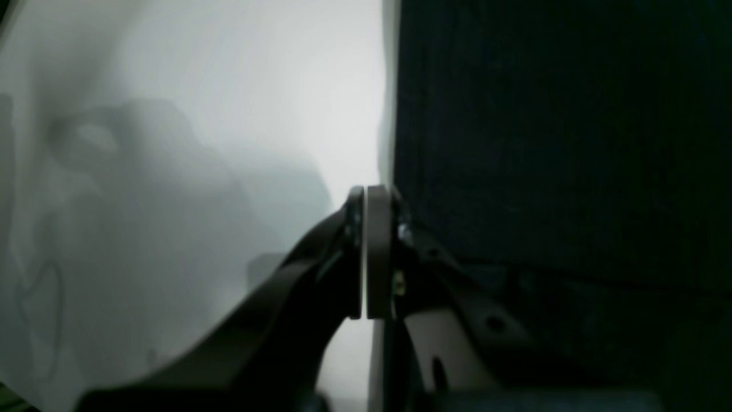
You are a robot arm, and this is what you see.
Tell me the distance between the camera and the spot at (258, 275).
around 18.6 cm
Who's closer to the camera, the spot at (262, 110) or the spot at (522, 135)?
the spot at (522, 135)
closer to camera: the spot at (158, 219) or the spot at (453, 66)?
the spot at (453, 66)
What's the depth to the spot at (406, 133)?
around 16.0 cm
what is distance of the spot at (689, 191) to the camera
around 13.5 cm
